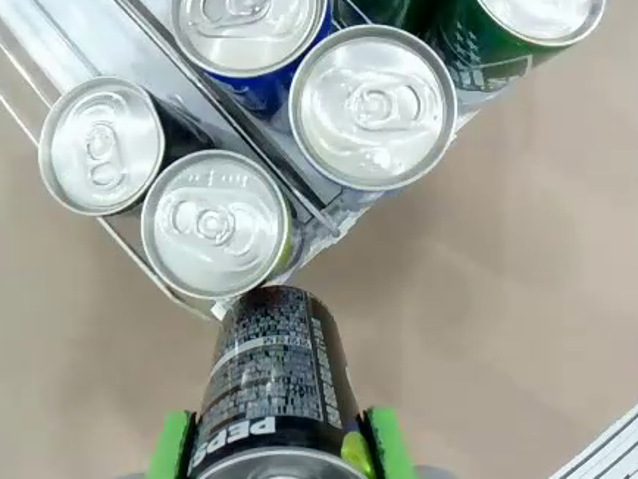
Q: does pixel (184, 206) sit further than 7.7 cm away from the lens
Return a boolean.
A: True
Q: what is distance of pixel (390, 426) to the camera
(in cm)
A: About 13 cm.
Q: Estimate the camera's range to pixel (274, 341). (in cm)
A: That's 16 cm.
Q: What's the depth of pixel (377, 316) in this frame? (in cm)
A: Its depth is about 31 cm.
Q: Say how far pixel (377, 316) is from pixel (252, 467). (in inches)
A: I'd say 8 in.
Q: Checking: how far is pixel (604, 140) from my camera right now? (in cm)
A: Maybe 29 cm.
